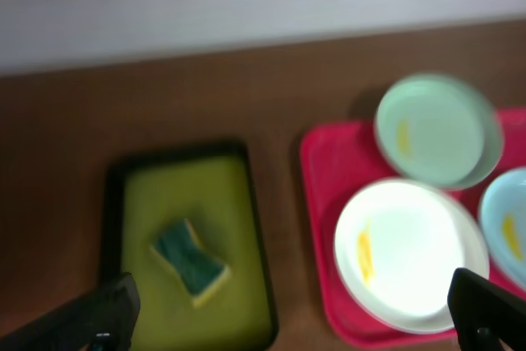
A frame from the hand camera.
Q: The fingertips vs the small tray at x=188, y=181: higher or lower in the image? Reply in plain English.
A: In the image, the fingertips appear lower than the small tray at x=188, y=181.
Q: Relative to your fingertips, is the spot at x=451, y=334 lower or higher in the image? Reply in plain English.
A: The spot at x=451, y=334 is lower in the image.
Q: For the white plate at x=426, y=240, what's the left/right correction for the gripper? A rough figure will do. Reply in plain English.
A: Close to 7 inches to the right.
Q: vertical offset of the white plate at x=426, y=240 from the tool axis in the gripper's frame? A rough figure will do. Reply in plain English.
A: For the arm to point straight at the white plate at x=426, y=240, its up/down shift in the gripper frame is 7 inches down.
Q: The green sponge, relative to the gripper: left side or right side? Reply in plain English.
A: Left.
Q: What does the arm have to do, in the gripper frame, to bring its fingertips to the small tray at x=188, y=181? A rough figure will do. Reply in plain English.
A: The TCP reaches the small tray at x=188, y=181 after a tool-frame translation of 6 inches to the left, 5 inches down and 13 inches forward.
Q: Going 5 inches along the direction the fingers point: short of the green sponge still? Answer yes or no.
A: yes
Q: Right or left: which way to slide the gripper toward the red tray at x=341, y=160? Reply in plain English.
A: Pretty sure it's right.
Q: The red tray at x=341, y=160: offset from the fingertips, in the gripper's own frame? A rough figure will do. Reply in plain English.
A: In the end effector's frame, the offset from the fingertips to the red tray at x=341, y=160 is 3 inches to the right, 4 inches down and 14 inches forward.
